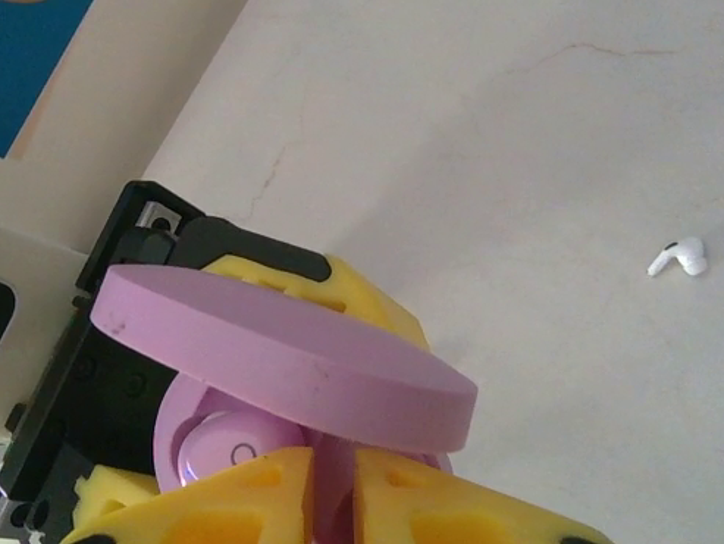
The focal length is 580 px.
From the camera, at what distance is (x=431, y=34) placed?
0.511 meters

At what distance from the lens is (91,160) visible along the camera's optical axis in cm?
69.0

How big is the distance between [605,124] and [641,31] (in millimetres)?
71

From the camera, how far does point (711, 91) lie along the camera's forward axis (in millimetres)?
376

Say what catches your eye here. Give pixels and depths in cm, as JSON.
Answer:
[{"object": "lid", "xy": [287, 358], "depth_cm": 6.6}, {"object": "bud", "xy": [692, 256], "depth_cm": 34.6}]

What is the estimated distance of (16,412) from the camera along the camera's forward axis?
5.40 inches

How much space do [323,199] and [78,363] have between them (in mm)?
402

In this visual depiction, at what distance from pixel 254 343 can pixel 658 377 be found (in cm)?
34.3

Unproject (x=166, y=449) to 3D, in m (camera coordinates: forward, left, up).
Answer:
(0.108, 0.037, -0.034)

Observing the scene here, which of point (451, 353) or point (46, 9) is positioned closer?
point (451, 353)

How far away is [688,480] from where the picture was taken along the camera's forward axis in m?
0.328

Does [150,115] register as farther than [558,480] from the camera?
Yes

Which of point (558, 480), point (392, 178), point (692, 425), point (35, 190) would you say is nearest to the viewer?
point (692, 425)

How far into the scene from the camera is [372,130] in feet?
1.692

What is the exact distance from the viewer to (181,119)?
2.231 ft

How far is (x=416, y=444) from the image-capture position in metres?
0.070

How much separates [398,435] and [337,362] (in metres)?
0.012

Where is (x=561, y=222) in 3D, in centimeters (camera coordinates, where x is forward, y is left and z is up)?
(40.4, -13.7, 3.4)
